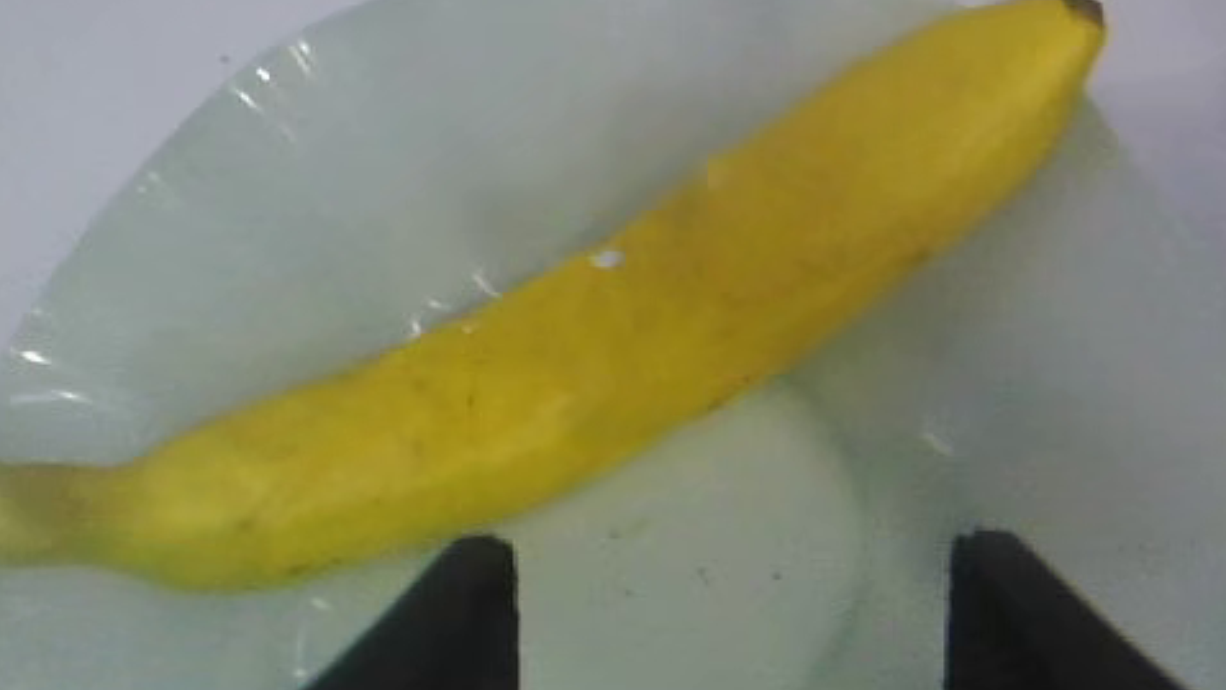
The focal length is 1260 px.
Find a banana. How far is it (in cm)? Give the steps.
Location: (432, 442)
Endpoints: (82, 561), (1074, 109)
Apparent size = sqrt((1074 - 82)^2 + (561 - 109)^2) = 1090 px
Actual size ≈ 17.4 cm
Depth = focal length * actual size / apparent size = 1260 * 17.4 / 1090 = 20.1 cm
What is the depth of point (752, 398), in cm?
25.0
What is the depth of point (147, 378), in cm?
23.9
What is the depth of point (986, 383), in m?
0.248
